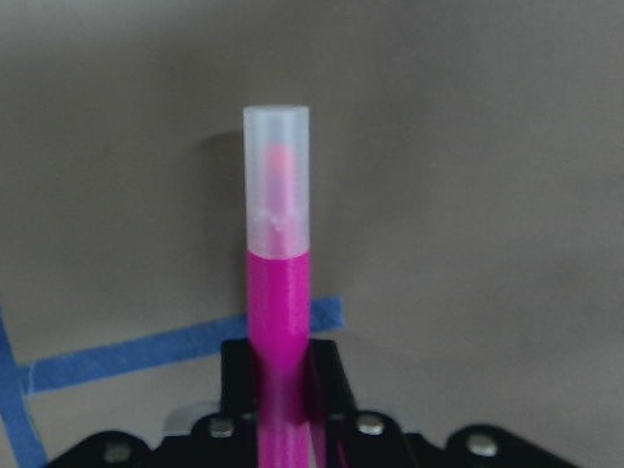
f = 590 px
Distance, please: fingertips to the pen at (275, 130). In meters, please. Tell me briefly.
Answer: About 0.068 m straight-line.
